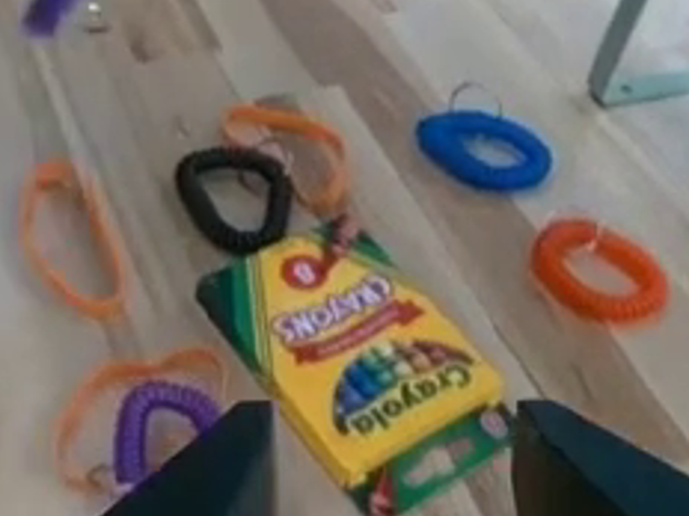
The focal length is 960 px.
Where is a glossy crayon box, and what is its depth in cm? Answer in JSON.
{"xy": [378, 378], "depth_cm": 33.9}
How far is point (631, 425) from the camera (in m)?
0.351
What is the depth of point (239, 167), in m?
0.410
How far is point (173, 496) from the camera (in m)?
0.079
